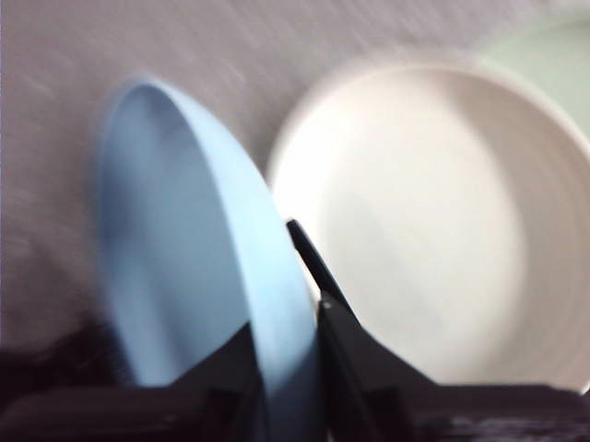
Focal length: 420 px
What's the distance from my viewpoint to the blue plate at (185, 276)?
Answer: I'd estimate 203 mm.
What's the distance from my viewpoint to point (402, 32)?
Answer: I'd estimate 414 mm.
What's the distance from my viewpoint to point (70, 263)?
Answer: I'd estimate 287 mm.
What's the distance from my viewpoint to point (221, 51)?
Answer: I'd estimate 393 mm.
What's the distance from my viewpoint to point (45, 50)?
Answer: I'd estimate 344 mm.
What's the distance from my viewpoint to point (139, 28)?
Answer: I'd estimate 378 mm.
